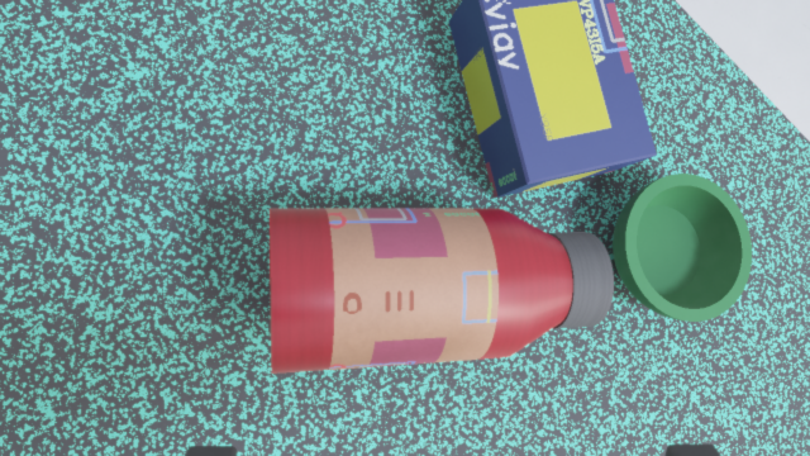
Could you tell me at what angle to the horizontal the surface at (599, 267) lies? 12 degrees
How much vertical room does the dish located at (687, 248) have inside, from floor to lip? 1.4 centimetres
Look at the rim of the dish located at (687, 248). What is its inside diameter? 4.3 centimetres
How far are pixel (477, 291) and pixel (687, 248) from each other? 10.9 centimetres
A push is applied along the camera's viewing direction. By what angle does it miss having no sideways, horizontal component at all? 15 degrees
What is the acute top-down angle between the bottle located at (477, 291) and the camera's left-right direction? 2 degrees
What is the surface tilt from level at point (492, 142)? 90 degrees
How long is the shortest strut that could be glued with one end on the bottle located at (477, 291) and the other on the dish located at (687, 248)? 1.8 centimetres
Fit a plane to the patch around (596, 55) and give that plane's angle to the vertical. 90 degrees
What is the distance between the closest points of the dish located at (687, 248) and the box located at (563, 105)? 0.8 centimetres
